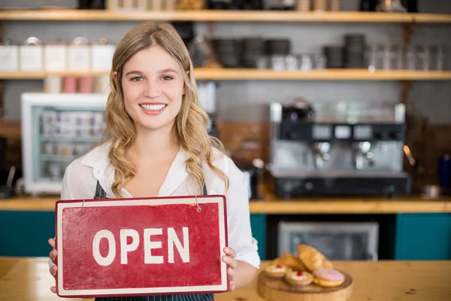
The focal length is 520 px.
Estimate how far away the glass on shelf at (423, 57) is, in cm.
391.6
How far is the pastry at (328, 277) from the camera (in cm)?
175.5
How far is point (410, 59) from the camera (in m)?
3.90
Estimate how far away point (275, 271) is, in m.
1.86
